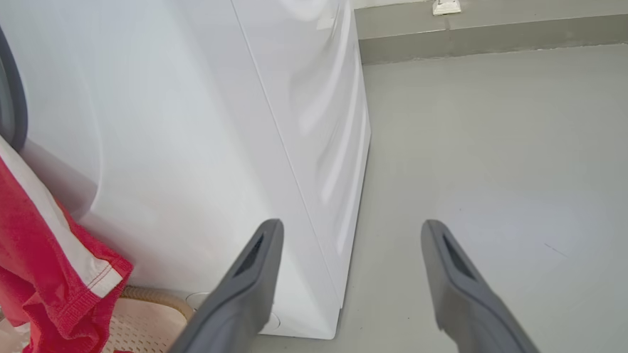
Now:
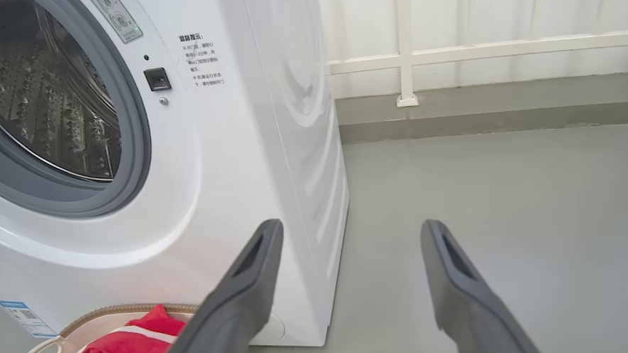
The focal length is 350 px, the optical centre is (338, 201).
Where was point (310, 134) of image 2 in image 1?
[310, 36]
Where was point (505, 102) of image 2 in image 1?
[575, 7]
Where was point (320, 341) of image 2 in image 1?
[328, 333]
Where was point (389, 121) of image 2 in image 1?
[424, 33]
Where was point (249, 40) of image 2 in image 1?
out of view
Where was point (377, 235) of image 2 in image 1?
[405, 184]
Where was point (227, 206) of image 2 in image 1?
[156, 157]
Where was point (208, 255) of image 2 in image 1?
[150, 230]
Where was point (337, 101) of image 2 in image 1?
[356, 10]
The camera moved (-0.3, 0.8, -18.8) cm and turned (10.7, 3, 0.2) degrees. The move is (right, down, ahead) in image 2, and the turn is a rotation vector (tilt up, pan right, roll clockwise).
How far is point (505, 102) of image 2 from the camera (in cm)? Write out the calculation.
Match in image 1: (575, 7)
Lens distortion: too large to triangulate
Estimated depth ≈ 118.3 cm
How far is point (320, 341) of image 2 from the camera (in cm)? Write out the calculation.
Match in image 1: (328, 333)
Lens distortion: small
With the camera's turn undone = (328, 333) rotated by (-10.7, -3, -0.2) degrees = (308, 415)
Disparity in y = 415 - 341 = 74 px
Pixels from centre = 415 - 201 = 214 px
Depth = (focal length · move down - pixels from centre · move ahead) / disparity = (350 · 0.8 - 214 · (-18.8)) / 74 = (280 - (-4023.2)) / 74 = 4303.2 / 74 = 58.2 cm
